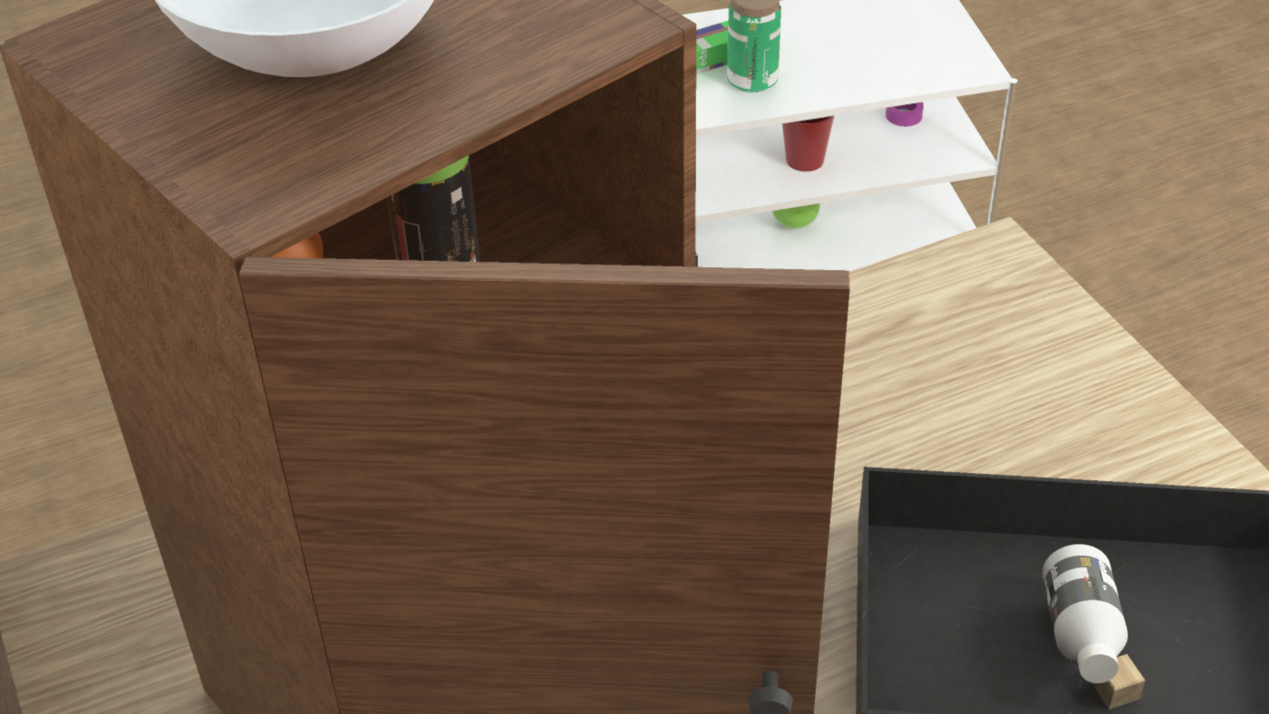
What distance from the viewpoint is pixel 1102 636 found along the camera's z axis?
4.591ft

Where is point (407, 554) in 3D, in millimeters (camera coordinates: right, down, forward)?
(-133, 116, 1025)

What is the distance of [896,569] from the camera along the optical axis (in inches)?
60.97

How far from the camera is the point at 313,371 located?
0.93 metres

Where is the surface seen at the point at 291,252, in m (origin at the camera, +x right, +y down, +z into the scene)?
(-0.224, -0.068, 1.147)

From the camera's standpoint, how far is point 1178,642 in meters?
1.49

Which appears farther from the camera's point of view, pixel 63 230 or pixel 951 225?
pixel 951 225

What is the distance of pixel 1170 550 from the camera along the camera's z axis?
1.56 meters

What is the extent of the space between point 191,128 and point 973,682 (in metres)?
0.82

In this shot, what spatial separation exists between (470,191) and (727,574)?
0.999 feet

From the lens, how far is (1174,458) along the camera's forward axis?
1643mm

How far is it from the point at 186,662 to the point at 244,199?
2.261 feet

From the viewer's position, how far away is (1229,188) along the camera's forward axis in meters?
3.24

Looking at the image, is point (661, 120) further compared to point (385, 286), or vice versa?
point (661, 120)

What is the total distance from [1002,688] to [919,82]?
3.398 ft

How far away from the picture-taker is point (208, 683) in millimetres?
1448

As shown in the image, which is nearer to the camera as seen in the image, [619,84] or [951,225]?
[619,84]
